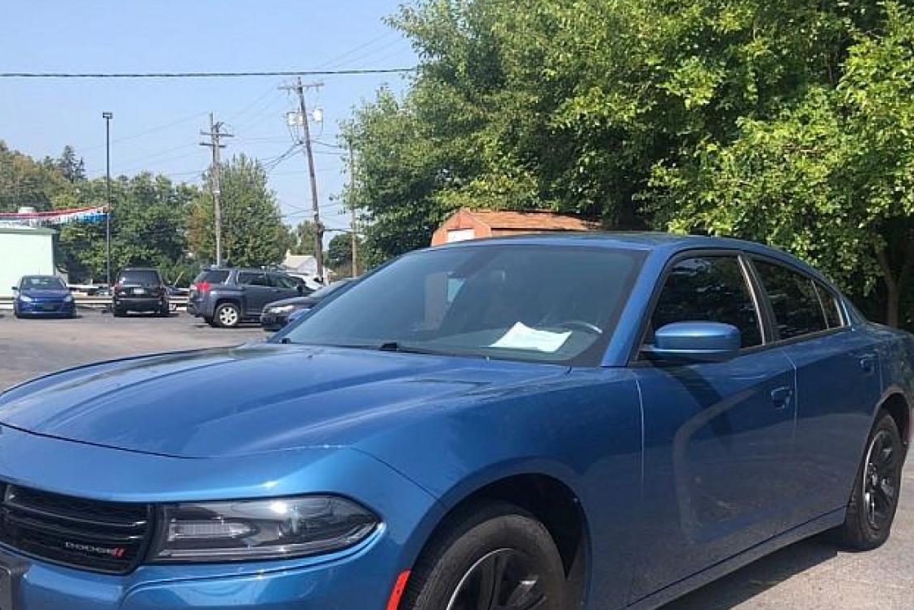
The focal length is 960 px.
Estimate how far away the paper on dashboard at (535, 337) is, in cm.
348.0
